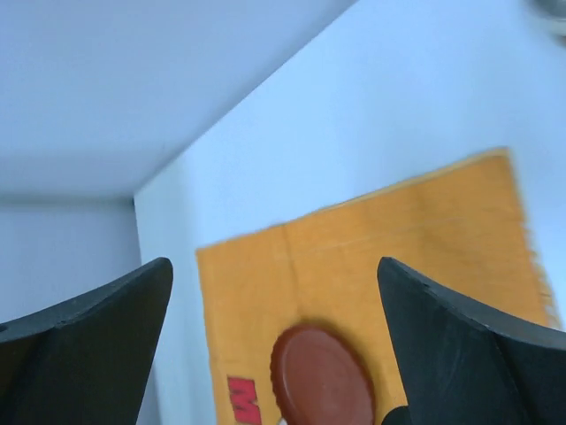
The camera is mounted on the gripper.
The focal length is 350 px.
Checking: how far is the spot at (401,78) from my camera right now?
approx. 386 millimetres
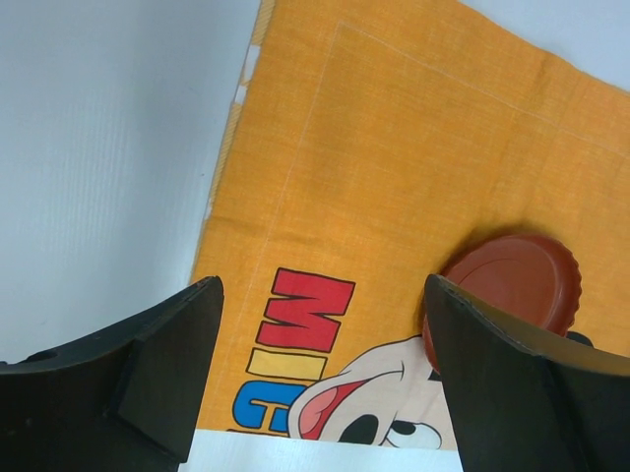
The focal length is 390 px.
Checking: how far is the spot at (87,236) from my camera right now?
approx. 281 millimetres
